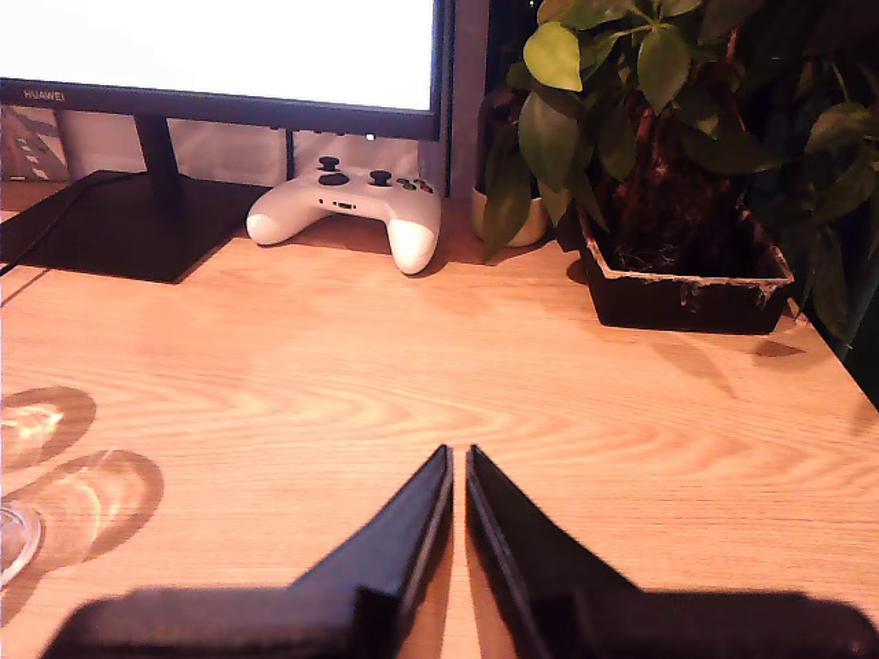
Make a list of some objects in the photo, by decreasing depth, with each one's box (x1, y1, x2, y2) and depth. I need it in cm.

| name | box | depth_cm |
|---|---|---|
| picture | [0, 106, 70, 181] | 61.4 |
| beige plant pot | [471, 188, 549, 247] | 51.4 |
| white game controller | [247, 157, 441, 275] | 48.0 |
| black computer monitor | [0, 0, 452, 281] | 38.9 |
| potted green plant | [485, 0, 879, 334] | 37.6 |
| clear glass | [0, 504, 43, 588] | 27.3 |

